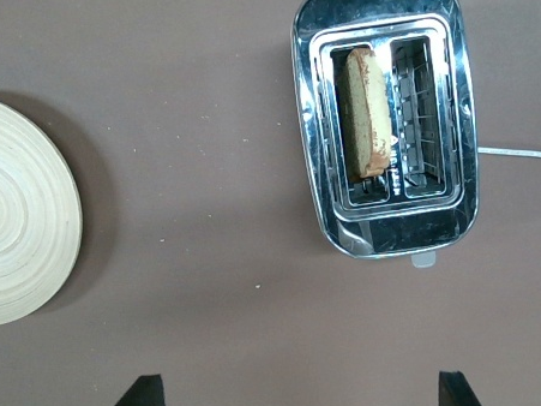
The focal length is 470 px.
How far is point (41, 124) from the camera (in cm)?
59.6
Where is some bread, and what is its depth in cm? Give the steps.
Pixel: (366, 119)
Opposite edges: (357, 48), (372, 175)
Size in pixels = √((372 - 357)² + (175 - 48)²) = 128 px
True size ≈ 10.7 cm
Depth = focal length · true size / size in pixels = 470 · 10.7 / 128 = 39.3 cm
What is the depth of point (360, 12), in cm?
39.2
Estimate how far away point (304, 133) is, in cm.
41.8
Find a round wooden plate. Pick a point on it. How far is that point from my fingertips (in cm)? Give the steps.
Where the fingertips would meet: at (302, 381), depth ≈ 16.4 cm
Round wooden plate: at (13, 210), depth ≈ 60.6 cm
Ahead = object depth - fingertip depth = 60.6 - 16.4 = 44.2 cm
Right of the fingertips ≈ -41.0 cm
Down from the fingertips ≈ -6.1 cm
Distance = √(ahead² + right² + down²) = √(44.2² + (-41.0)² + (-6.1)²) = 60.6 cm
